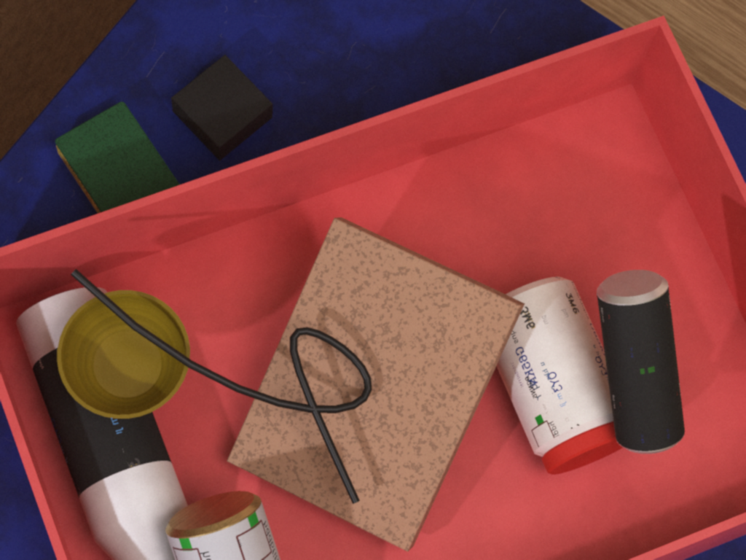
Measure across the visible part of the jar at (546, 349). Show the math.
Physical size: about 15.2 cm
Edges: (519, 287), (595, 461)
Size in the image = sqrt((595 - 519)^2 + (461 - 287)^2) = 190 px
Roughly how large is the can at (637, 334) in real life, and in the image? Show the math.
Physical size: about 14.0 cm
Edges: (630, 270), (651, 453)
Size in the image = sqrt((651 - 630)^2 + (453 - 270)^2) = 184 px
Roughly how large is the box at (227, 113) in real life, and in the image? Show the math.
Physical size: about 6.6 cm
Edges: (195, 78), (249, 136)
Size in the image = sqrt((249 - 195)^2 + (136 - 78)^2) = 79 px
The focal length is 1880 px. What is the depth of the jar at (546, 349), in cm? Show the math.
Distance from the camera = focal length * physical size / size in the image = 1880 * 15.2 / 190 = 150.4 cm
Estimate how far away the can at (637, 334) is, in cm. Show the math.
Distance from the camera = focal length * physical size / size in the image = 1880 * 14.0 / 184 = 143.0 cm
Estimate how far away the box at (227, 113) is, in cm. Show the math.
Distance from the camera = focal length * physical size / size in the image = 1880 * 6.6 / 79 = 157.1 cm
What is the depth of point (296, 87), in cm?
162.0
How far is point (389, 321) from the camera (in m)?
1.456
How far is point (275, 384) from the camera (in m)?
1.478
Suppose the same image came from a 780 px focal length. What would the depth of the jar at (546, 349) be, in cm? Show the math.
Distance from the camera = focal length * physical size / size in the image = 780 * 15.2 / 190 = 62.4 cm
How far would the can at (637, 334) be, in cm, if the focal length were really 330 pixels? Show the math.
Distance from the camera = focal length * physical size / size in the image = 330 * 14.0 / 184 = 25.1 cm
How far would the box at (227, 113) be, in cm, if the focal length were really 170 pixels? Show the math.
Distance from the camera = focal length * physical size / size in the image = 170 * 6.6 / 79 = 14.2 cm
